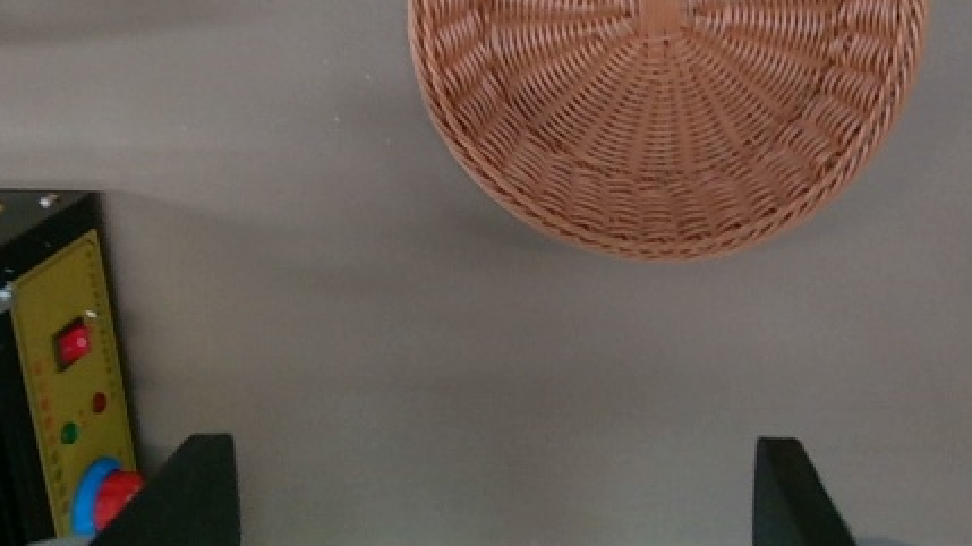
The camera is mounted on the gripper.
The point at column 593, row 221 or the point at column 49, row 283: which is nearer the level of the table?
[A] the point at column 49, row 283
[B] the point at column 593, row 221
[B] the point at column 593, row 221

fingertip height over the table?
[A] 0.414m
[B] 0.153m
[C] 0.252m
[A] 0.414m

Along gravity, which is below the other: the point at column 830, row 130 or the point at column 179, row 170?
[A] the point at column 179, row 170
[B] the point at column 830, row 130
[A] the point at column 179, row 170

